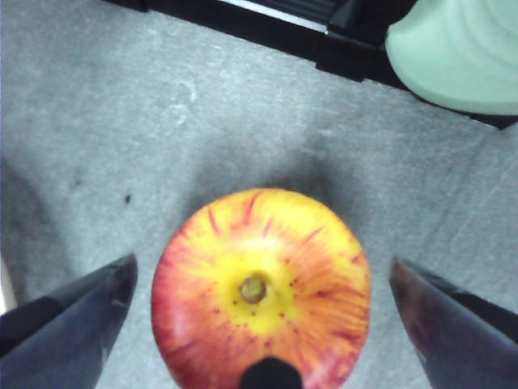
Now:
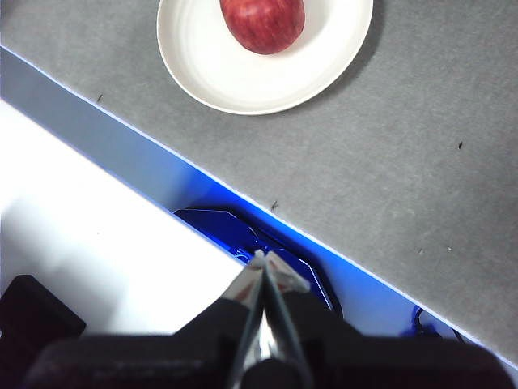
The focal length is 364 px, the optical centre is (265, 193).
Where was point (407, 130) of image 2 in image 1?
out of view
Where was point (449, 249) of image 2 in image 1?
out of view
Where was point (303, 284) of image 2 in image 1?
on the gripper
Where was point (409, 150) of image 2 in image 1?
out of view
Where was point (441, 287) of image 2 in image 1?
out of view
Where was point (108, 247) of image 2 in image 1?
out of view
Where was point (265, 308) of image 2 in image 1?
on the gripper
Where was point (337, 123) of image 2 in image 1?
out of view
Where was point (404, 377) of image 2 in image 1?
on the gripper
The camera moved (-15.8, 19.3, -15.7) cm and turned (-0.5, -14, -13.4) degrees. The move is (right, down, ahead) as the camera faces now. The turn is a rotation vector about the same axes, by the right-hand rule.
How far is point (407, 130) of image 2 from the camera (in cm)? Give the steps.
In image 1: out of view, so can't triangulate
Depth by eye ≈ 31.8 cm
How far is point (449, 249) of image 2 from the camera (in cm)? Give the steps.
In image 1: out of view, so can't triangulate
Depth by eye ≈ 29.7 cm
